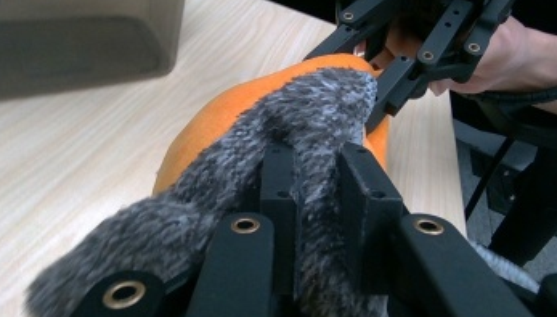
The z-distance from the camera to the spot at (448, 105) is 41.0 cm.
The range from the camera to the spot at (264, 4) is 48.7 cm.
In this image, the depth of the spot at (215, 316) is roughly 4.9 cm.
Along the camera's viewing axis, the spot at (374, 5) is 18.5 cm out.
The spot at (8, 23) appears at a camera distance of 22.4 cm.
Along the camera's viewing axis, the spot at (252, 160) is 9.7 cm out.
